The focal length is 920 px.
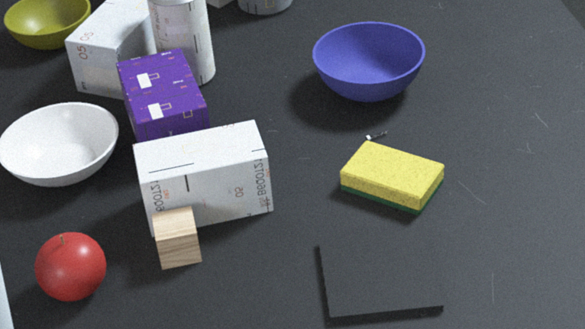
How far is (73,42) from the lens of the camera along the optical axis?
1.071 meters

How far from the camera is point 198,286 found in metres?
0.861

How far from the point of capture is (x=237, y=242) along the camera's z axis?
0.903m

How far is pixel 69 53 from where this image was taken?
1.086m

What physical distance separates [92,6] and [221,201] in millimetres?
496

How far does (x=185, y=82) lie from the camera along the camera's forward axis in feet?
3.293

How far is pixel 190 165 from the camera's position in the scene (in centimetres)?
88.5

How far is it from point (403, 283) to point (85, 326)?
29.0cm

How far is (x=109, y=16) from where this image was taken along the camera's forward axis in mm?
1110

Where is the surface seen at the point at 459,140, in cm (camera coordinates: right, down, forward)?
(18.0, -2.6, 100.1)

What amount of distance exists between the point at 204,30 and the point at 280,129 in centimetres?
15.1

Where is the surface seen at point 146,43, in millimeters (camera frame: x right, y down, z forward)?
(-177, -147, 1116)

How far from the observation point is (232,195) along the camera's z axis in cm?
90.8

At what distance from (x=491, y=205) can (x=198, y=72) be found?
0.385 meters

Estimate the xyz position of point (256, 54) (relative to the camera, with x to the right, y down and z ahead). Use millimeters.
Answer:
(-45, -138, 1158)

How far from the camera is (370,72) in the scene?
1103 mm

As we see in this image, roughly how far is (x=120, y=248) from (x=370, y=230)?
0.246 meters
